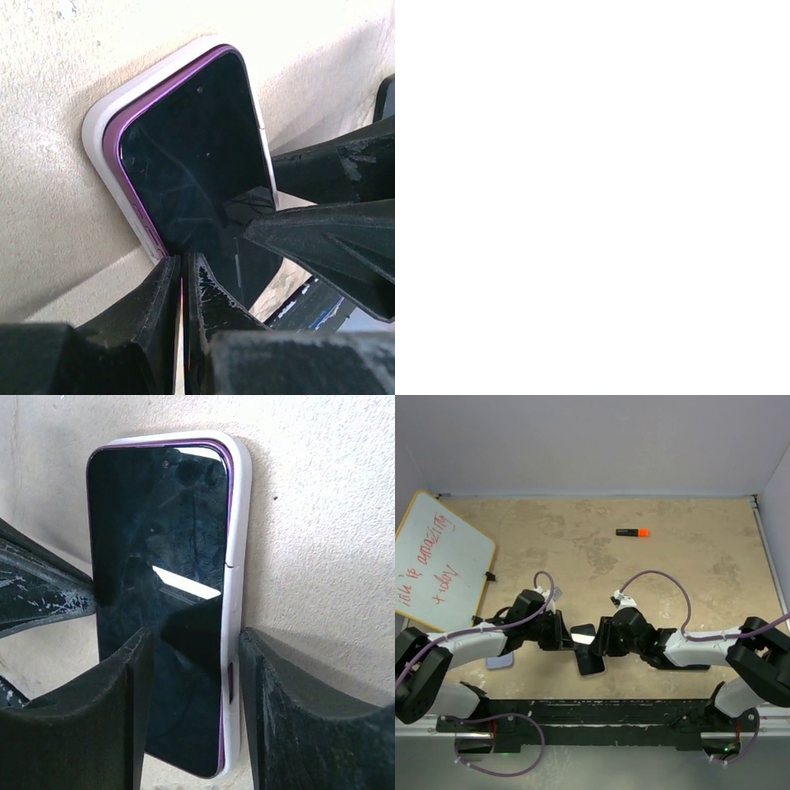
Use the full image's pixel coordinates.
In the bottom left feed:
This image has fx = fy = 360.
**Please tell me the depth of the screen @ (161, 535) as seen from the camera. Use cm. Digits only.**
14.6

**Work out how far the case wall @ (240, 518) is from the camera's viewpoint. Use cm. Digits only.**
13.1

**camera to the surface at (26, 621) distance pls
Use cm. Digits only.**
15.4

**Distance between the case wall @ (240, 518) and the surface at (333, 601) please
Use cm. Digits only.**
4.5

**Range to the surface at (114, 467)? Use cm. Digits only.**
15.0

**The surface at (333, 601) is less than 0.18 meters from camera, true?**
Yes.

